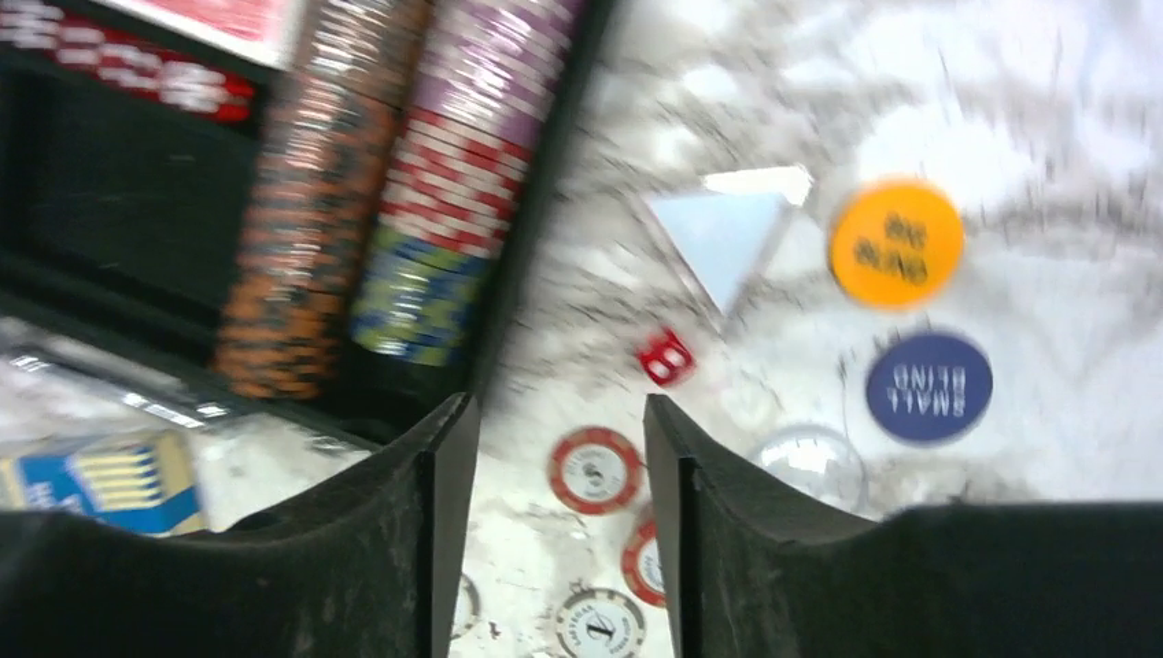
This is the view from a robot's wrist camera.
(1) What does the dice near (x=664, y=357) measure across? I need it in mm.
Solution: About 18 mm.
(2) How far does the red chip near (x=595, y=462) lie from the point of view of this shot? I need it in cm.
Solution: Estimated at 25.3 cm.
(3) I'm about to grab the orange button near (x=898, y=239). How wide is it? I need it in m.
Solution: I'd put it at 0.049 m.
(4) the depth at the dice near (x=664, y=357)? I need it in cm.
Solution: Estimated at 23.6 cm.
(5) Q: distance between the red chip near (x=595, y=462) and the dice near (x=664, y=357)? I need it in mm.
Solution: They're about 56 mm apart.
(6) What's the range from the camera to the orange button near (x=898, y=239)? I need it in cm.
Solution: Its depth is about 22.5 cm.
